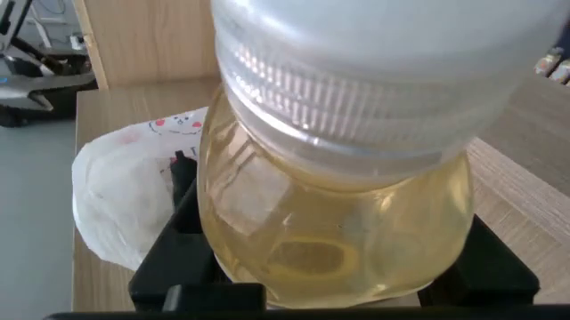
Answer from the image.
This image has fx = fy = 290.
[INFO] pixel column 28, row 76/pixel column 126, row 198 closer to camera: pixel column 126, row 198
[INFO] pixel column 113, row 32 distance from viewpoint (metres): 0.63
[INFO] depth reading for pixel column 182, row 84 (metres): 0.73
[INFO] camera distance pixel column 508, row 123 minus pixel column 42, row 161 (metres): -1.13
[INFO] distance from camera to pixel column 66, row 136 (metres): 1.49
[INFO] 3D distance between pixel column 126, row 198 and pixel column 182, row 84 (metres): 0.46
